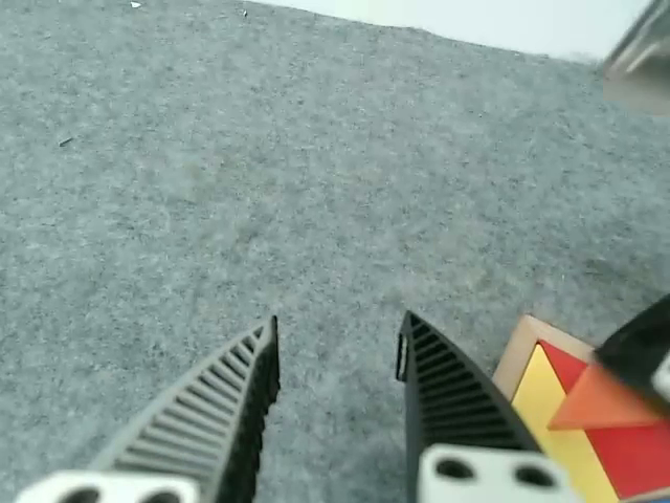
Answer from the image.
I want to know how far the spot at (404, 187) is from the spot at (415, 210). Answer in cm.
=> 1.6
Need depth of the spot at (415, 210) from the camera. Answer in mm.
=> 250
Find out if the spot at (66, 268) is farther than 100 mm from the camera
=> Yep
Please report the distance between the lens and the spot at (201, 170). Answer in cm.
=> 26.7
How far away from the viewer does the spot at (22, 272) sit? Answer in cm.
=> 23.3
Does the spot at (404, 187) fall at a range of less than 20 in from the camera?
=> Yep
